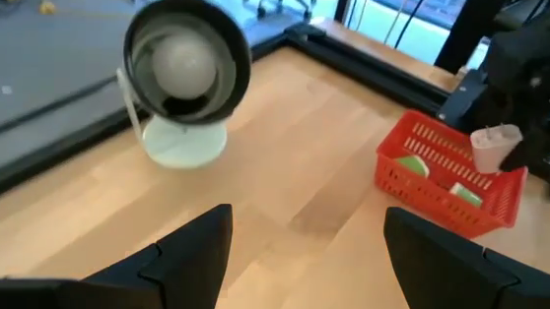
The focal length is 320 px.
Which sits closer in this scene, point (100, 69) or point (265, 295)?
point (265, 295)

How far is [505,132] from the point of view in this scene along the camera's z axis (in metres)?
0.34

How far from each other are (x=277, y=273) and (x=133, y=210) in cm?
16.6

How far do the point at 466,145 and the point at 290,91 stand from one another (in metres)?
0.27

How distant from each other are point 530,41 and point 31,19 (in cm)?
292.9

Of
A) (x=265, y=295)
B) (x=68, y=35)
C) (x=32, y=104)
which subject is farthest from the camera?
(x=68, y=35)

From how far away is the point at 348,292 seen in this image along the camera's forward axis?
1.000 feet

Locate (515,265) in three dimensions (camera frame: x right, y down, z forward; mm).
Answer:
(50, 23, 65)

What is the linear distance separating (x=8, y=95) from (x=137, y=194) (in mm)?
1901

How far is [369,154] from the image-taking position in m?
0.44

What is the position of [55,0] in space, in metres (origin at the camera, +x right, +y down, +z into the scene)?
(-1.715, -1.206, 2.523)

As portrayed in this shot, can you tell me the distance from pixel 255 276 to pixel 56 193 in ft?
0.76

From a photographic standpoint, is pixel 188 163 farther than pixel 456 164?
No

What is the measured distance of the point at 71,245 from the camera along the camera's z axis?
0.998 ft

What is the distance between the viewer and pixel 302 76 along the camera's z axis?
559mm

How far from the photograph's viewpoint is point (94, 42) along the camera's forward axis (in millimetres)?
2181

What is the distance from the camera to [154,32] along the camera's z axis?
0.913 ft

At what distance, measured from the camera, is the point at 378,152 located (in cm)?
36.6

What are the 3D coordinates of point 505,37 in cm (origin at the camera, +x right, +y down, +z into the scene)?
(22.9, -11.6, 31.5)

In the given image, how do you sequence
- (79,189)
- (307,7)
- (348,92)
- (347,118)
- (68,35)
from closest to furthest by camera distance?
(79,189) < (347,118) < (348,92) < (68,35) < (307,7)

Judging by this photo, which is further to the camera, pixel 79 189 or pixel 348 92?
pixel 348 92

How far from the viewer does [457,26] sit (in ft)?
2.63

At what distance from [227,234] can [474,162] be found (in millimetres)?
378
